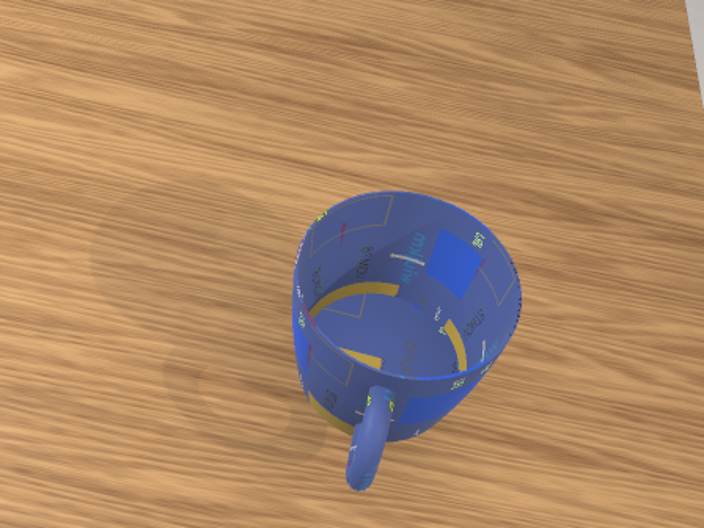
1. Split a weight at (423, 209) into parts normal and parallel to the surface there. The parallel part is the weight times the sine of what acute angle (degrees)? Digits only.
88
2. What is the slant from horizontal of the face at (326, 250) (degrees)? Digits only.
85
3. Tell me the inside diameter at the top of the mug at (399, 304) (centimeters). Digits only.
9
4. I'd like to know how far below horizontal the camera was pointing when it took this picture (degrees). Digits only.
53
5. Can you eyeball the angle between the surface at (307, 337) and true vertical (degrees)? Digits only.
3
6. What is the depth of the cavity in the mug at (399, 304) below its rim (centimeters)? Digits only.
7
